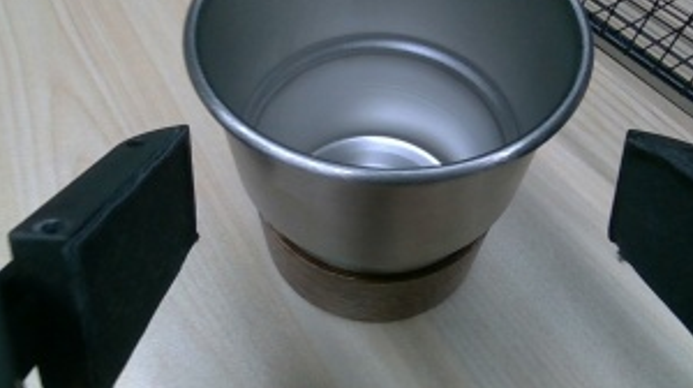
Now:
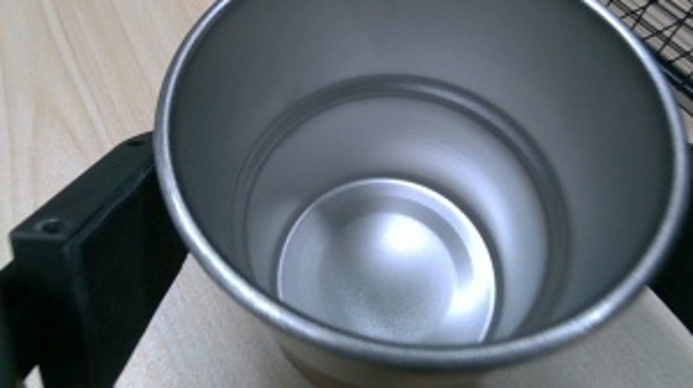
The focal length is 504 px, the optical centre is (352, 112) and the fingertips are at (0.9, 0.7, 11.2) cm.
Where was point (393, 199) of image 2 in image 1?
[374, 153]
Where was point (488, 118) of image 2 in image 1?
[453, 66]
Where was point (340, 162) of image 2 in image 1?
[328, 120]
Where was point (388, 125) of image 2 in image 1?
[369, 82]
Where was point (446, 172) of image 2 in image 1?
[419, 124]
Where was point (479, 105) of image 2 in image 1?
[444, 55]
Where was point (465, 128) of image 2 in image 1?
[434, 78]
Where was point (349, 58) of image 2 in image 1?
[334, 17]
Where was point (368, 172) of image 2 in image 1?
[352, 130]
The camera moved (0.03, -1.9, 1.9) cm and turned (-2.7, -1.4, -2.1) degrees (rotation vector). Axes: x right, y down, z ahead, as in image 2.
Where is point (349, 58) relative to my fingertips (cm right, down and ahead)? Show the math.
In image 1: (334, 17)
Lens distortion: small
Without the rotation = (334, 17) rotated by (2.7, 1.4, 2.1) degrees = (350, -8)
Parallax in y = -8 - 58 = -66 px
Pixels from centre = -8 - 112 = -120 px
Depth = (focal length * move down - pixels from centre * move ahead) / parallax = (504 * (-1.9) - (-120) * 1.9) / (-66) = (-957.6 - (-228)) / (-66) = -729.6 / (-66) = 11.1 cm
Right of the camera = (x - centre x) * depth / focal length = (349 - 352) * 11.1 / 504 = -0.1 cm
Down from the camera = (y - centre y) * depth / focal length = (58 - 112) * 11.1 / 504 = -1.2 cm
Offset = (right, down, depth) - fingertips = (-0.1, -1.2, 11.1) - (0.9, 0.7, 11.2) = (-1.0, -1.9, -0.1) cm
Between the fingers? maybe
